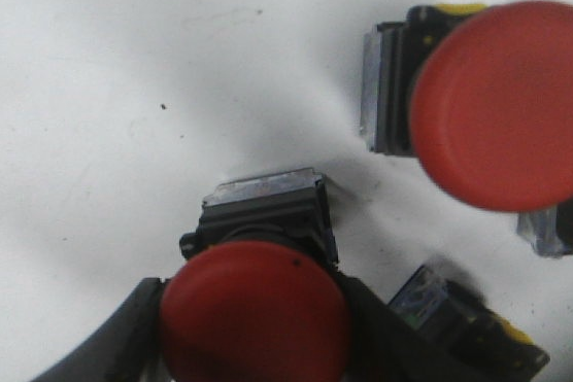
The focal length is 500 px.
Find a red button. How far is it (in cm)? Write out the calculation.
Pixel: (492, 119)
Endpoints: (493, 7), (493, 208)
Size in pixels = 208 - 7 = 201 px
Physical size ≈ 3.5 cm
Depth = focal length * physical size / size in pixels = 500 * 3.5 / 201 = 8.7 cm
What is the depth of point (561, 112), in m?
0.087
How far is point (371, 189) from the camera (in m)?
0.170
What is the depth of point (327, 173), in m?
0.169
